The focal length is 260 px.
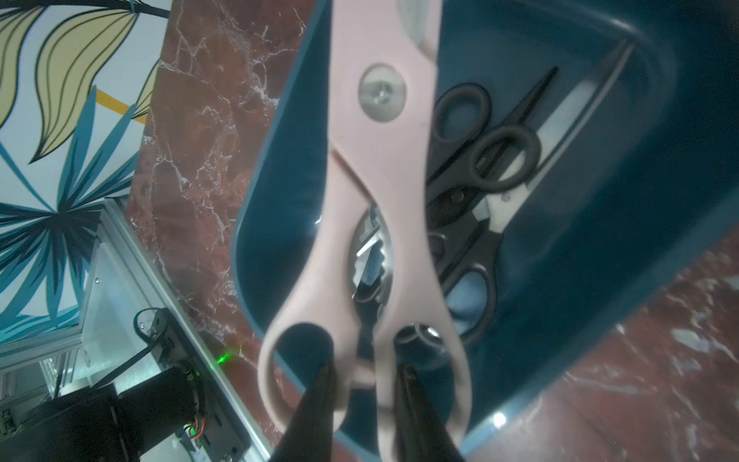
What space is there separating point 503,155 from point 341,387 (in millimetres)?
129

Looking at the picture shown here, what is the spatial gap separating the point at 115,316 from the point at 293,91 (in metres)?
0.501

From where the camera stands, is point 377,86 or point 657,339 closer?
point 377,86

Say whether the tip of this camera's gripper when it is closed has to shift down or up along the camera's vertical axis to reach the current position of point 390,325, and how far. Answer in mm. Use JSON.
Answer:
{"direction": "up", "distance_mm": 23}

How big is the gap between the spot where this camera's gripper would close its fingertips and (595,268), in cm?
9.7

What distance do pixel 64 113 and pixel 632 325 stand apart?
22.36 inches

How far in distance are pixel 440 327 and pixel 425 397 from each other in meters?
0.019

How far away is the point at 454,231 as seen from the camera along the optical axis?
14.7 centimetres

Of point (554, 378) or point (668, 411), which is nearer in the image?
point (554, 378)

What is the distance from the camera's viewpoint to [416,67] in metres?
0.060

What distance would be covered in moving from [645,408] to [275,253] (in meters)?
0.225

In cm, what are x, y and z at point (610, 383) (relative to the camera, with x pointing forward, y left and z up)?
(13.5, -12.9, -7.6)

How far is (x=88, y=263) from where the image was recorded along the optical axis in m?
0.445

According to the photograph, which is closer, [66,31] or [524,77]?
[524,77]

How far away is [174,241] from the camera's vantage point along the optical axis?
0.326m

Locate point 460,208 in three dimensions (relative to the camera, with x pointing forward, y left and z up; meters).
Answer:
(0.148, -0.055, 0.010)

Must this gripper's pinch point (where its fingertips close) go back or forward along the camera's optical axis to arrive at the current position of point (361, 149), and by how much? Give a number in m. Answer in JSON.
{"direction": "back", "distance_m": 0.030}

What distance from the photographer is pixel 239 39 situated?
0.244 meters

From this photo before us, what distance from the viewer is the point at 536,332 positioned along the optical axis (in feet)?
0.358

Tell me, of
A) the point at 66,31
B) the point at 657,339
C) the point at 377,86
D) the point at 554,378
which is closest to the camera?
the point at 377,86

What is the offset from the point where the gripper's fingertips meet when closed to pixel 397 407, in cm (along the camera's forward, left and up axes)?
(-1.7, -1.0, 0.0)

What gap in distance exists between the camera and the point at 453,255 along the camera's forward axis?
0.146 metres

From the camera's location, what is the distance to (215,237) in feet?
0.936

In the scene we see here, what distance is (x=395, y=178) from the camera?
0.220 ft

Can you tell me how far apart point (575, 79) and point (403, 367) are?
0.496 ft

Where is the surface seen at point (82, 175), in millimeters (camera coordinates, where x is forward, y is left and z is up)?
(370, 401, 69)

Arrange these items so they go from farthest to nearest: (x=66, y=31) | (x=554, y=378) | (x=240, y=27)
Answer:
(x=66, y=31)
(x=240, y=27)
(x=554, y=378)
